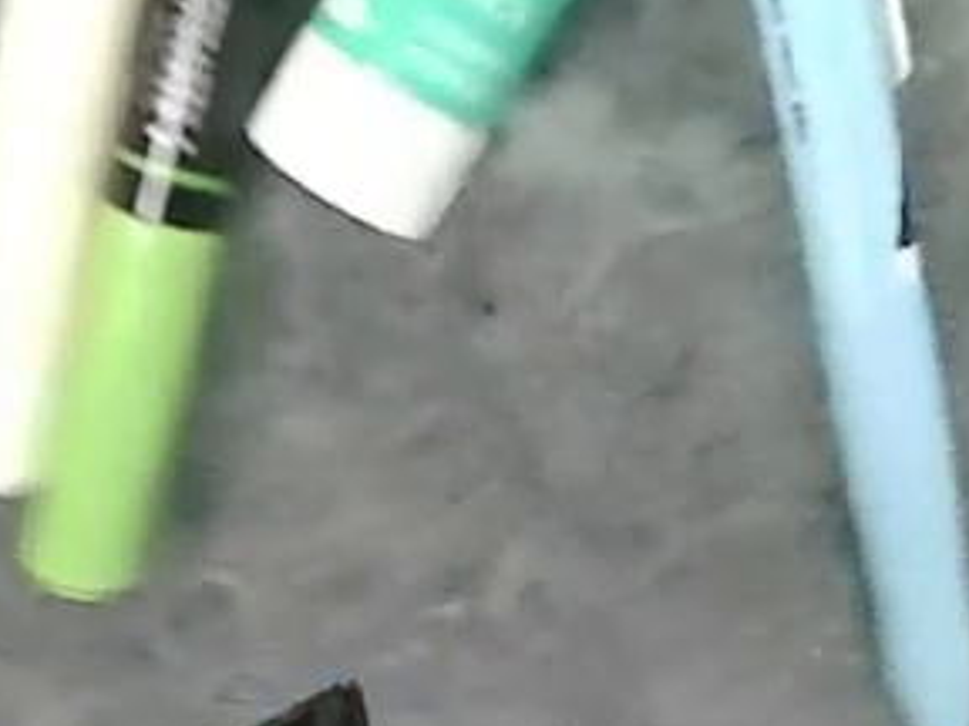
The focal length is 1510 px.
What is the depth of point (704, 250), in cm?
16.6
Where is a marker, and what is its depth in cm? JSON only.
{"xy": [153, 253], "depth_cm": 14.8}
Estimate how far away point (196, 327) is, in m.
0.155
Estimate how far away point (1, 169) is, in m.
0.147
